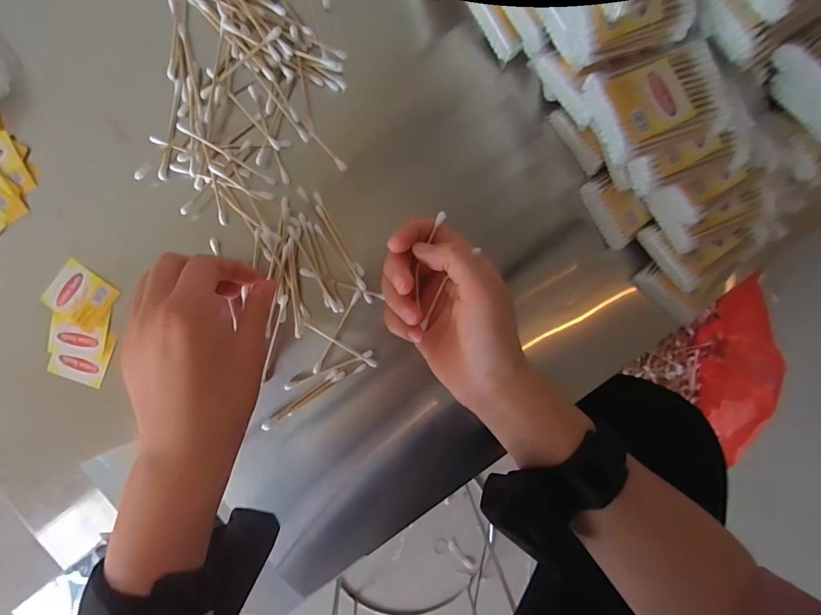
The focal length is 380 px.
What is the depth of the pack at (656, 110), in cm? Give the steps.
Edge pixels: (591, 125), (722, 81)
Physical span ≈ 8.4 cm
Span in the image = √((722 - 591)² + (125 - 81)²) = 138 px
Distance = focal length · physical span / span in the image = 380 · 8.4 / 138 = 23.1 cm
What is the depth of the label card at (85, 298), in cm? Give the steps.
Edge pixels: (51, 282), (107, 321)
Physical span ≈ 5.0 cm
Span in the image = √((107 - 51)² + (321 - 282)²) = 68 px
Distance = focal length · physical span / span in the image = 380 · 5.0 / 68 = 27.9 cm
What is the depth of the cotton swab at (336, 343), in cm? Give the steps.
Edge pixels: (304, 324), (377, 362)
Physical span ≈ 6.3 cm
Span in the image = √((377 - 304)² + (362 - 324)²) = 82 px
Distance = focal length · physical span / span in the image = 380 · 6.3 / 82 = 29.2 cm
